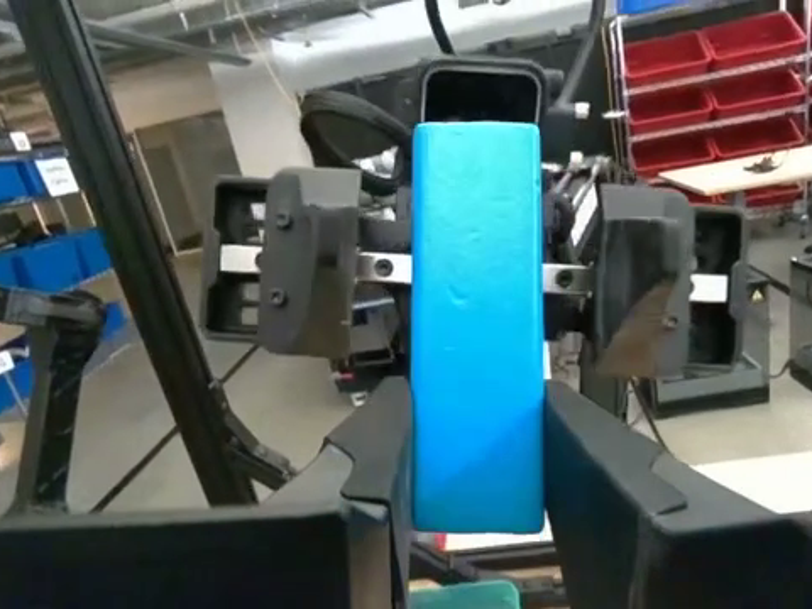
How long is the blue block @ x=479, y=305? I'd guess 7.1 cm.
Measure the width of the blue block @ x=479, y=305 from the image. Maybe 2.2 cm.
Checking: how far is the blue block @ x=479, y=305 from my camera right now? Maybe 9.5 cm.
